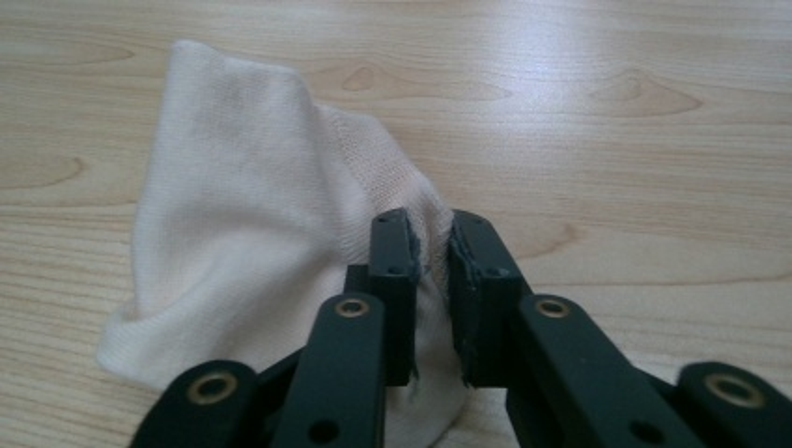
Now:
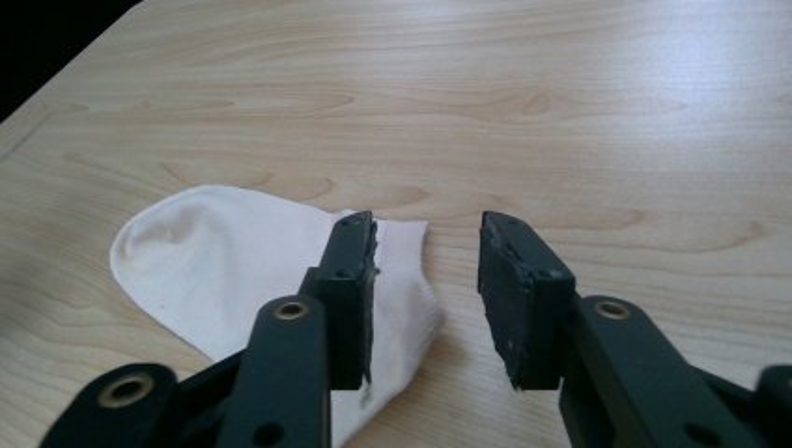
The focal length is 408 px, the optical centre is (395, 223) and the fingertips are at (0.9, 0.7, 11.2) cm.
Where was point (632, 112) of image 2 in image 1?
[458, 97]
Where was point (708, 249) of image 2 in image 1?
[526, 254]
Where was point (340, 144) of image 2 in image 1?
[106, 112]
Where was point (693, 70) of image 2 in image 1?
[519, 57]
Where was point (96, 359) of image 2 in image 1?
out of view
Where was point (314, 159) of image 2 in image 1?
[63, 130]
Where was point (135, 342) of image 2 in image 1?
out of view
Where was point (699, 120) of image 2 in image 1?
[522, 110]
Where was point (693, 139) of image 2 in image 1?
[516, 130]
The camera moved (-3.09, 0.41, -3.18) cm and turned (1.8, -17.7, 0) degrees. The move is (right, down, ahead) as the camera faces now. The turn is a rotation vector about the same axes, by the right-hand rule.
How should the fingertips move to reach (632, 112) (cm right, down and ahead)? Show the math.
In image 1: (458, 97)
Lens distortion: small
Without the rotation = (458, 97) rotated by (-1.8, 17.7, 0) degrees = (597, 99)
Disparity in x = 597 - 632 = -35 px
Pixels from centre = 597 - 395 = 202 px
Depth = (focal length · move right - pixels from centre · move ahead) / disparity = (408 · (-3.09) - 202 · (-3.18)) / (-35) = (-1260.72 - (-642.36)) / (-35) = -618.36 / (-35) = 17.7 cm
Right of the camera = (x - centre x) · depth / focal length = (632 - 395) · 17.7 / 408 = 10.3 cm
Down from the camera = (y - centre y) · depth / focal length = (112 - 223) · 17.7 / 408 = -4.8 cm
Offset = (right, down, depth) - fingertips = (10.3, -4.8, 17.7) - (0.9, 0.7, 11.2) = (9.4, -5.5, 6.5) cm
Between the fingers? no
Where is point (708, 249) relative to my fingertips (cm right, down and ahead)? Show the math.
In image 1: (526, 254)
Lens distortion: small
Without the rotation = (526, 254) rotated by (-1.8, 17.7, 0) degrees = (687, 273)
Disparity in y = 273 - 249 = 24 px
Pixels from centre = 273 - 223 = 50 px
Depth = (focal length · move down - pixels from centre · move ahead) / disparity = (408 · 0.41 - 50 · (-3.18)) / 24 = (167.28 - (-159)) / 24 = 326.28 / 24 = 13.6 cm
Right of the camera ≈ 10.6 cm
Down from the camera ≈ 0.9 cm
Offset = (right, down, depth) - fingertips = (10.6, 0.9, 13.6) - (0.9, 0.7, 11.2) = (9.7, 0.2, 2.4) cm
Between the fingers? no
